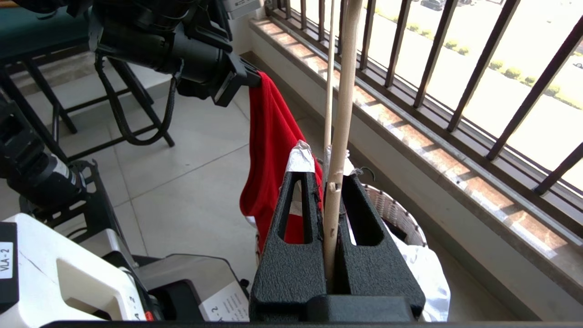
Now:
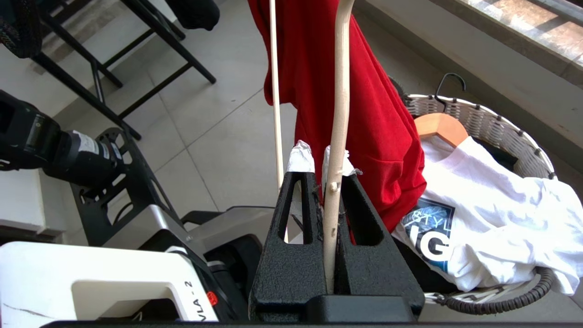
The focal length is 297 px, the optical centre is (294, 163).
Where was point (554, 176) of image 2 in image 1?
[425, 245]
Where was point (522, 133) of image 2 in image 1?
[407, 213]
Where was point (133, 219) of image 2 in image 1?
[86, 240]
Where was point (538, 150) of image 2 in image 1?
[417, 226]
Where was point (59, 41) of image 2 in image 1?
[29, 80]
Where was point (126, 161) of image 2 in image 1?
[90, 190]
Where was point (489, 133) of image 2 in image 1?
[389, 214]
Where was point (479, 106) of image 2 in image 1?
[382, 192]
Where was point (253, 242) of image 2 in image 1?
[187, 287]
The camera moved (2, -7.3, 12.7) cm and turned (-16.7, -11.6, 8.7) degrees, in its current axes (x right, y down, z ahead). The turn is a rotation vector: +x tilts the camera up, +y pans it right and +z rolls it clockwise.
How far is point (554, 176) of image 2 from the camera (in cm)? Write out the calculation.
In image 1: (425, 245)
Lens distortion: small
Without the rotation = (425, 245) rotated by (16.7, 11.6, -8.7) degrees = (505, 134)
Shift in x = 505 − 554 = -49 px
Pixels from centre = 505 − 294 = 211 px
Depth = (focal length × move right − pixels from centre × move ahead) / shift = (297 × 2 − 211 × 12.7) / (-49) = (594 − 2679.7) / (-49) = -2085.7 / (-49) = 42.6 cm
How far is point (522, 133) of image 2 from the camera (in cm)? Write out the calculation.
In image 1: (407, 213)
Lens distortion: small
Without the rotation = (407, 213) rotated by (16.7, 11.6, -8.7) degrees = (483, 102)
Shift in x = 483 − 522 = -39 px
Pixels from centre = 483 − 294 = 189 px
Depth = (focal length × move right − pixels from centre × move ahead) / shift = (297 × 2 − 189 × 12.7) / (-39) = (594 − 2400.3) / (-39) = -1806.3 / (-39) = 46.3 cm
